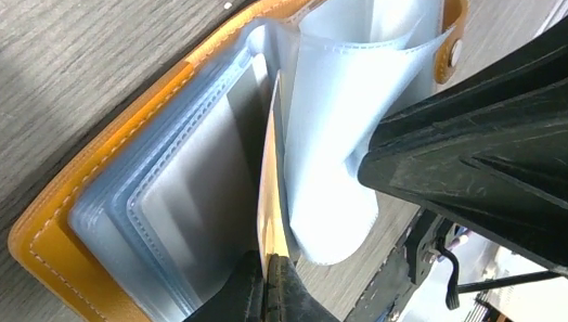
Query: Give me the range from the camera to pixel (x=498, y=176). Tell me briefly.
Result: It's about 15 centimeters away.
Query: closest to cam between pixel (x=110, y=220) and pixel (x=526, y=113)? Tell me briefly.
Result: Pixel (x=110, y=220), by the look of it.
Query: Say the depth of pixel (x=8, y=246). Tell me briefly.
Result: About 9 centimeters from the camera.
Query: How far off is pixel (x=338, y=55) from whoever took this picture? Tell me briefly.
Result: I'd say 12 centimeters.
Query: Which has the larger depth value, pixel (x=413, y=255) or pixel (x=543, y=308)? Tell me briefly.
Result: Pixel (x=543, y=308).
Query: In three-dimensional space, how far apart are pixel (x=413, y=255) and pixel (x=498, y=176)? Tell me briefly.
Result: About 20 centimeters.
